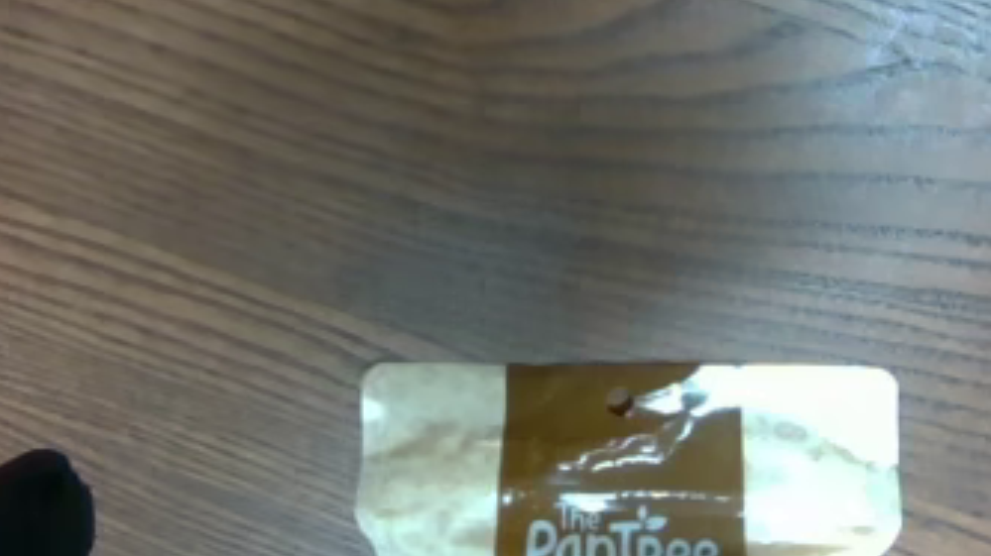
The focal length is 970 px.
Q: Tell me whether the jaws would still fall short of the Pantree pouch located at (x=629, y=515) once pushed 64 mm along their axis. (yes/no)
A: yes
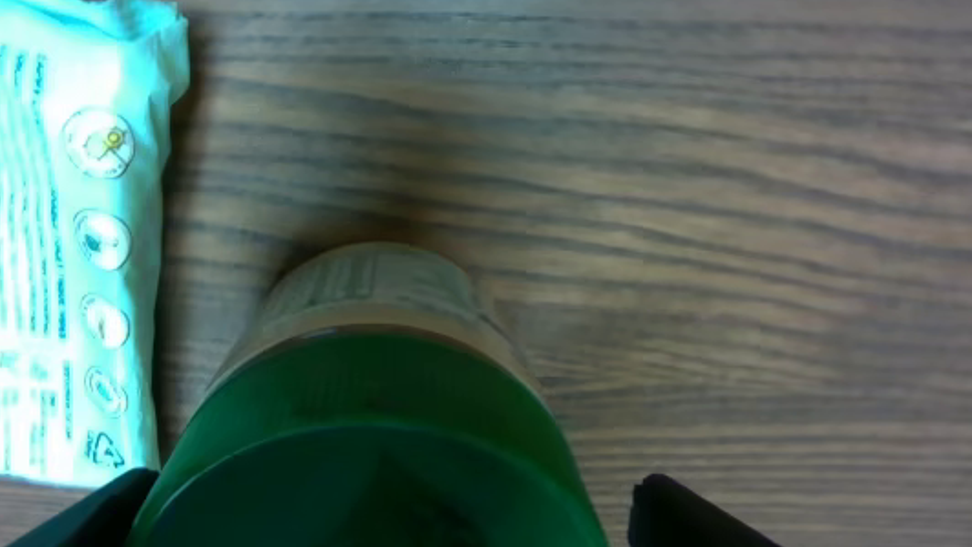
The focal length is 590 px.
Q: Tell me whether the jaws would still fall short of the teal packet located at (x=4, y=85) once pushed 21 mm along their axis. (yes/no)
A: yes
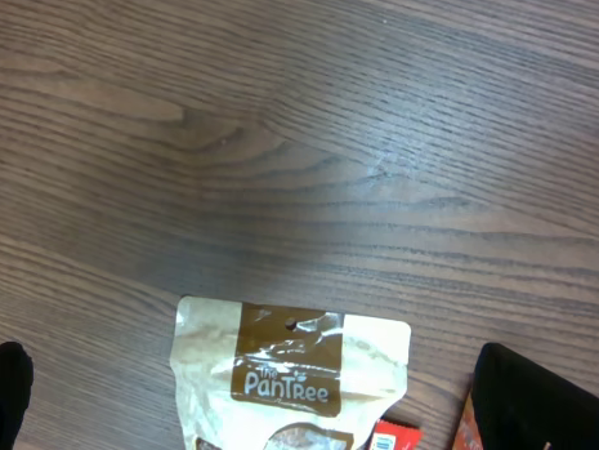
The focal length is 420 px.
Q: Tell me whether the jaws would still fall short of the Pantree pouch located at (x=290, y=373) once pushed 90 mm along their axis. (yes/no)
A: yes
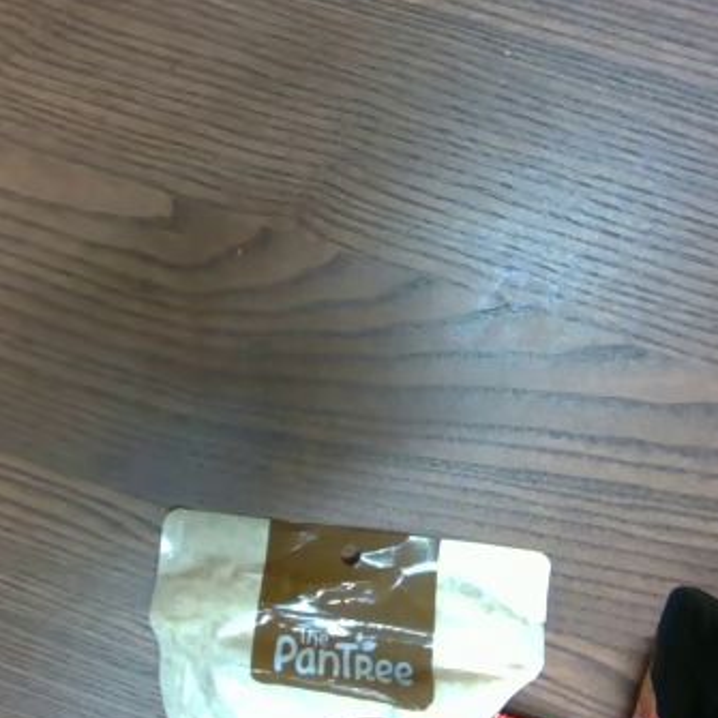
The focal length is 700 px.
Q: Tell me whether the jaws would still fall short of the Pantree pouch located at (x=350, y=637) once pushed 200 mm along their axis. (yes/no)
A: no
